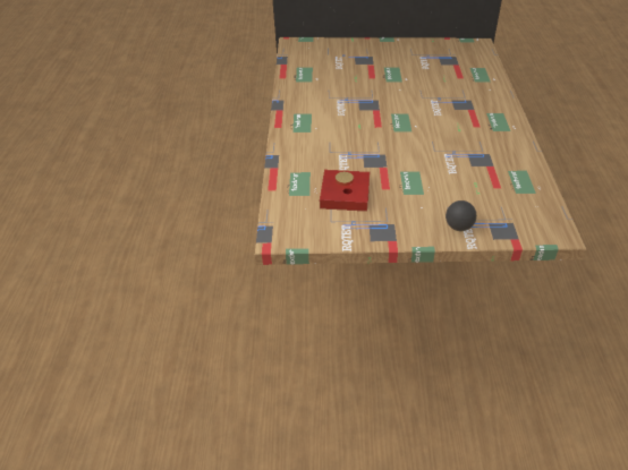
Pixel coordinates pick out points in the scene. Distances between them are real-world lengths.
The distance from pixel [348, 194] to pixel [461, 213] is 22 centimetres.
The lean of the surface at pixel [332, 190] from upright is 90 degrees.
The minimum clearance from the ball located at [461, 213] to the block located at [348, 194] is 15 centimetres.
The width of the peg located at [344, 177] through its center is 4 centimetres.
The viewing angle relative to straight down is 48 degrees.
